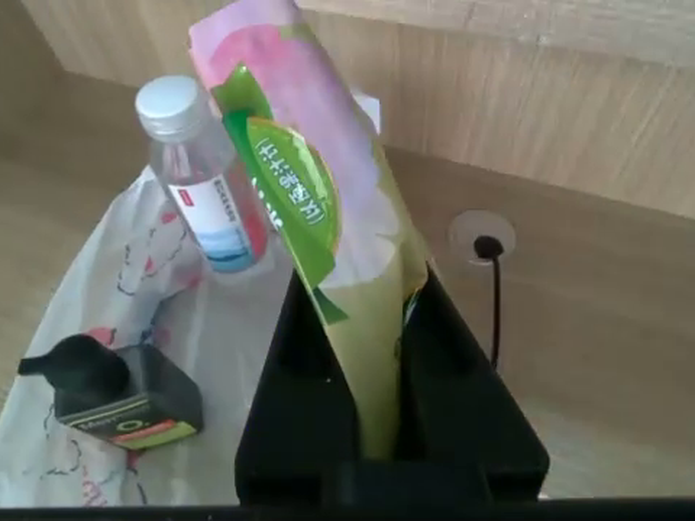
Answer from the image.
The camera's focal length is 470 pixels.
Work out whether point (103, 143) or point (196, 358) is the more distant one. point (103, 143)
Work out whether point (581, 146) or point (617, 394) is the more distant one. point (581, 146)
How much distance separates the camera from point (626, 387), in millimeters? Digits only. 356
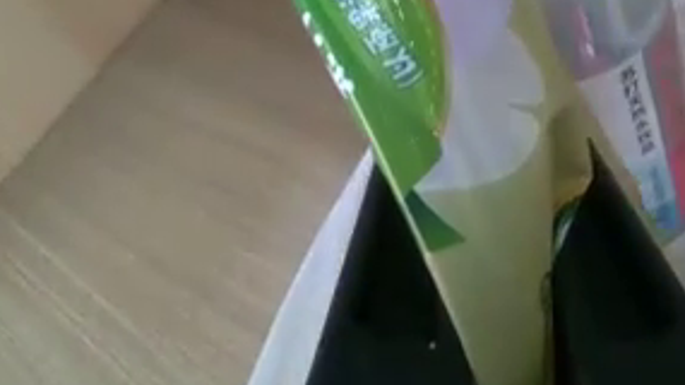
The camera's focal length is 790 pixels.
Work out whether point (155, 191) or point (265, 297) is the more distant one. point (155, 191)
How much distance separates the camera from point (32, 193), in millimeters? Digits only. 544
